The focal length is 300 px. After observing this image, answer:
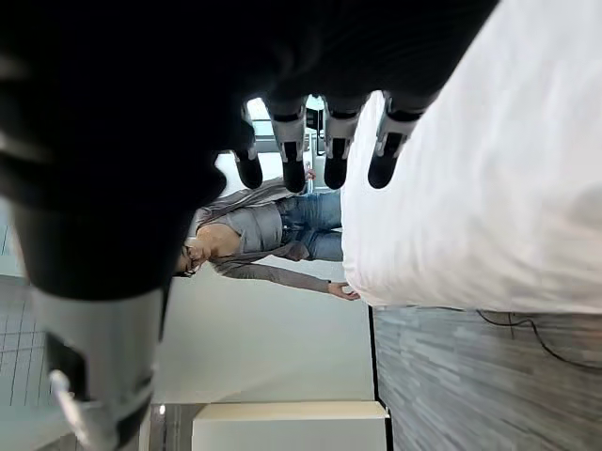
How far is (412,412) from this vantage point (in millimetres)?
1951

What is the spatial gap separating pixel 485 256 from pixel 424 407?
1836mm

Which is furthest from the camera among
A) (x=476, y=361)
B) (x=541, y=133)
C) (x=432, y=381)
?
(x=432, y=381)

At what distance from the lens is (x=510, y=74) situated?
26.1 cm

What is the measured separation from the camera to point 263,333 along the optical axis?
279.2 cm

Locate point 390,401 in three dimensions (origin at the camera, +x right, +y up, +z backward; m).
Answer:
(0.833, -1.304, -2.393)

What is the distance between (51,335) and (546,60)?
1.115ft

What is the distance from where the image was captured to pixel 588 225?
20.6cm

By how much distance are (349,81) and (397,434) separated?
2778 mm

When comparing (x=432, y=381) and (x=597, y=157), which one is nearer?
(x=597, y=157)

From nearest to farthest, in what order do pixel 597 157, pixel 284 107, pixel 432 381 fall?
pixel 284 107 < pixel 597 157 < pixel 432 381

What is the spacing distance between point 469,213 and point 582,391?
0.835 metres

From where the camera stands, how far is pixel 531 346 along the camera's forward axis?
932 millimetres

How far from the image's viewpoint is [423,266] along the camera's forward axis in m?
0.440

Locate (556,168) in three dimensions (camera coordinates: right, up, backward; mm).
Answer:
(197, 52, -217)

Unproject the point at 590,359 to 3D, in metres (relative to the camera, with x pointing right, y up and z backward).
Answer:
(0.763, -0.303, -0.736)

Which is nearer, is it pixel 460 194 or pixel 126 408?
pixel 126 408

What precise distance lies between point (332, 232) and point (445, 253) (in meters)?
1.043

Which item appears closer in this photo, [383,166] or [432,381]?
[383,166]

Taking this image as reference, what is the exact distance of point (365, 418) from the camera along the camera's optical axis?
7.730ft

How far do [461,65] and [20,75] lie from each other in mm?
397

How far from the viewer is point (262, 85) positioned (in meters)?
0.069

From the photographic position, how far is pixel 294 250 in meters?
1.400
